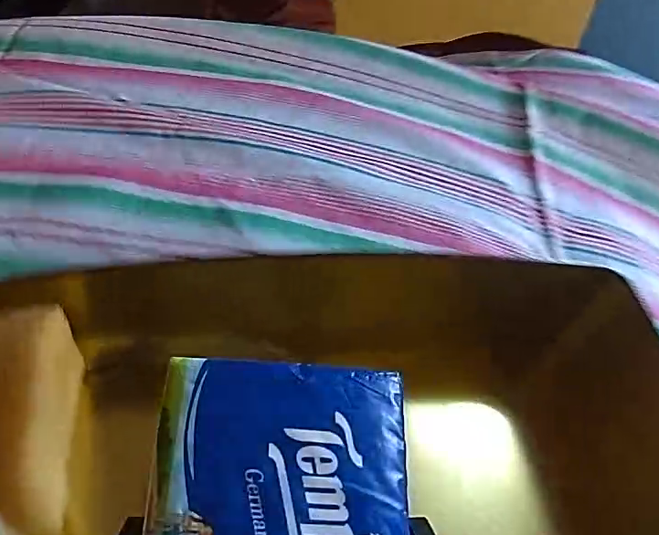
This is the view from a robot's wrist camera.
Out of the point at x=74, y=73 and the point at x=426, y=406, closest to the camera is the point at x=426, y=406.
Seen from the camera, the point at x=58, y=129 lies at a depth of 272 mm.
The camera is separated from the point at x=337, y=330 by 202 mm.
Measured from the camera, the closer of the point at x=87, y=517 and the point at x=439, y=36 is the point at x=87, y=517.
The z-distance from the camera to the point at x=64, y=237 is 226 mm.
